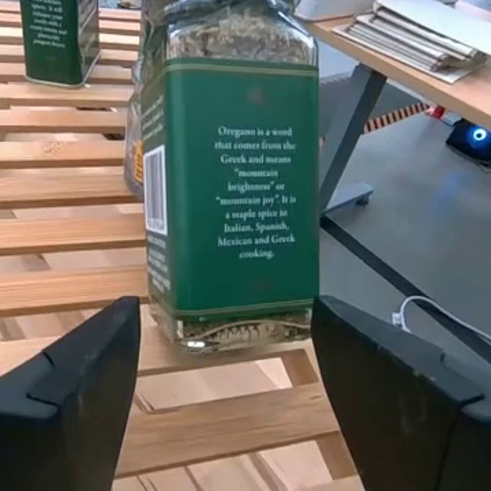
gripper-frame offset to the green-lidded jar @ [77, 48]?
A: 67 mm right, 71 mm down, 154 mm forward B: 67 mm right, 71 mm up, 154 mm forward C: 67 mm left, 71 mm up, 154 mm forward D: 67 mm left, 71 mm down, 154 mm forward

C: 67 mm left, 71 mm up, 154 mm forward

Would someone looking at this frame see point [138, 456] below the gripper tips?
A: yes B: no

A: yes

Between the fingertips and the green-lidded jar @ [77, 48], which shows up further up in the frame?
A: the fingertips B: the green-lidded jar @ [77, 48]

B: the green-lidded jar @ [77, 48]

